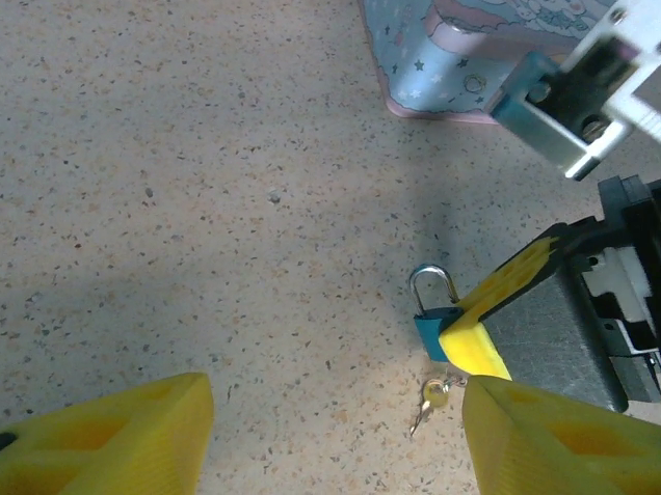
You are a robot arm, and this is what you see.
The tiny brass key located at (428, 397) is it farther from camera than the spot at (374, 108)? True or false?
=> False.
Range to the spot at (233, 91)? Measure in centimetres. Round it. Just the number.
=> 24
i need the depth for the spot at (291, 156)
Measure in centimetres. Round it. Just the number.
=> 24
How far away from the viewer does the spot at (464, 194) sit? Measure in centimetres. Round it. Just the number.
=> 27
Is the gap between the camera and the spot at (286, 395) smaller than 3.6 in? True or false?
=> False.
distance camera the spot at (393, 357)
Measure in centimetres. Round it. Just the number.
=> 21
